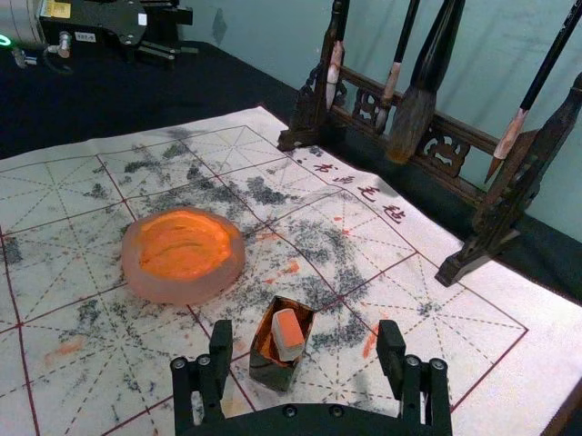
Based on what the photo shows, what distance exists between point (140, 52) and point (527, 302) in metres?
0.420

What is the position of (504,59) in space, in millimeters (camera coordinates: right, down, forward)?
(225, -166, 370)

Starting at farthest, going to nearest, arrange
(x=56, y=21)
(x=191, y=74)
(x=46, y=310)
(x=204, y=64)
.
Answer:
(x=204, y=64)
(x=191, y=74)
(x=56, y=21)
(x=46, y=310)

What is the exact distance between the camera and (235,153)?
435 mm

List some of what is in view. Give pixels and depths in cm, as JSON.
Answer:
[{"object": "small dark open box", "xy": [271, 372], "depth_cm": 19.8}, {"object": "block", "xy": [289, 331], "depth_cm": 16.3}]

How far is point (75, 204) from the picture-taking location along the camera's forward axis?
330 millimetres

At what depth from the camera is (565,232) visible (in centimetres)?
36.5

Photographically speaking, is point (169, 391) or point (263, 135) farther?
point (263, 135)

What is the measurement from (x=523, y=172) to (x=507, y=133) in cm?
3.0

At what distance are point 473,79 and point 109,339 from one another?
435 millimetres

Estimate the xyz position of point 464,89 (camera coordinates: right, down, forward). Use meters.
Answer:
(0.203, -0.149, 0.411)

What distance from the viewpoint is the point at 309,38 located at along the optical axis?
580mm

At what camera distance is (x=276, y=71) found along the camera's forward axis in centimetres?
66.7

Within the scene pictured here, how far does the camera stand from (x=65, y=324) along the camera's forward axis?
23.4cm

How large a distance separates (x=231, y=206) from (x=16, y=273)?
0.178m

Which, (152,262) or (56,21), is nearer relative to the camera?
(152,262)

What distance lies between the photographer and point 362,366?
0.232 m

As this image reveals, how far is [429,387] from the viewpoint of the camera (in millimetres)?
130
